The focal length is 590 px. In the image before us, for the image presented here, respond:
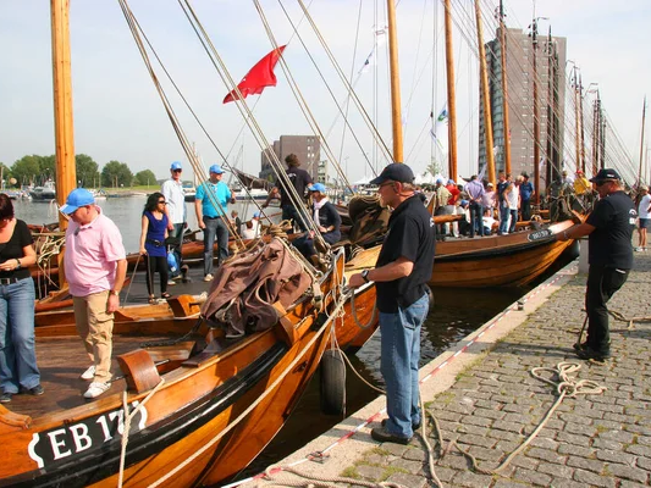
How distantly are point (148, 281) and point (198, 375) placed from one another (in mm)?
4353

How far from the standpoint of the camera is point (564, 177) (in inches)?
749

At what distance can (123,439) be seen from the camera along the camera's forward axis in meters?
3.24

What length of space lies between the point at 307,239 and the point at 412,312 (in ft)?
15.7

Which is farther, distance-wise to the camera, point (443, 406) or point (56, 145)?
point (56, 145)

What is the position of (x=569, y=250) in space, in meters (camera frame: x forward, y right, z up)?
(17.28, 7.08, -0.20)

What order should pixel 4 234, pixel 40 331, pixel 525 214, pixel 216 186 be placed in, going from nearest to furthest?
pixel 4 234 < pixel 40 331 < pixel 216 186 < pixel 525 214

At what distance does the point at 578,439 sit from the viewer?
13.1 feet

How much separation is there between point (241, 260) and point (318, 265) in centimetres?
173

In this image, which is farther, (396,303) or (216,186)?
(216,186)

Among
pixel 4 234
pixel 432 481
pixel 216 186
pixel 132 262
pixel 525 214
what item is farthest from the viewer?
pixel 525 214

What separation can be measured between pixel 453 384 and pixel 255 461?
1.97m

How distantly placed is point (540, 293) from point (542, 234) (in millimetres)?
4219

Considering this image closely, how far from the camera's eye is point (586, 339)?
611cm

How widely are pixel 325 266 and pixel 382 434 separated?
98.1 inches

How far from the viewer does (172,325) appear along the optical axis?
19.0 feet

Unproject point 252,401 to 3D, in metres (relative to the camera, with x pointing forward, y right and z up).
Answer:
(4.33, -0.54, -1.17)

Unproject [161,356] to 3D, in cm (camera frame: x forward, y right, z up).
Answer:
(487, -136, -94)

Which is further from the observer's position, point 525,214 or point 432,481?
point 525,214

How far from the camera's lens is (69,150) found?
22.9 feet

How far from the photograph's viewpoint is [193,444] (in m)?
3.78

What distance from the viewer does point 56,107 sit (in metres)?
6.94

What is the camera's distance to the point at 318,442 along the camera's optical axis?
4027mm
